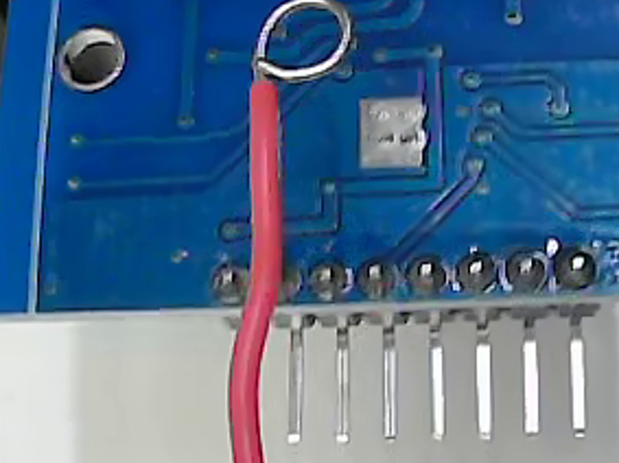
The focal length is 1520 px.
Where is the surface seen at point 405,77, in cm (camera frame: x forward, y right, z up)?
(17.0, 1.1, 1.7)

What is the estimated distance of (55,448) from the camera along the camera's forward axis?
0.24 m

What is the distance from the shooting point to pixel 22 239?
0.17 meters

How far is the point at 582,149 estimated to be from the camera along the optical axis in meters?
0.16

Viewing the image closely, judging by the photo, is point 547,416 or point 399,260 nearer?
point 399,260

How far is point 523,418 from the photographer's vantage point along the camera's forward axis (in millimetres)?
233

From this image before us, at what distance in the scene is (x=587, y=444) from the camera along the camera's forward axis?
230 millimetres

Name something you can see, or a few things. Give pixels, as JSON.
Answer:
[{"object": "ring terminal", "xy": [305, 40]}]

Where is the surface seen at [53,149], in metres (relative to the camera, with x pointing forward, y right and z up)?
(0.174, -0.030, 0.010)

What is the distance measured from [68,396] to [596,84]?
117 mm

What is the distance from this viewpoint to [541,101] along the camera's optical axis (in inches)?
6.55

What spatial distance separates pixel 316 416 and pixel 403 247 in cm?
8.1

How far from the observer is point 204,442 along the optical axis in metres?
0.24

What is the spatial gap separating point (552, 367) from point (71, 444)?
0.08 metres

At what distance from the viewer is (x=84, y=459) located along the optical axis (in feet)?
0.80

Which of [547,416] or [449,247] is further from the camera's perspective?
[547,416]
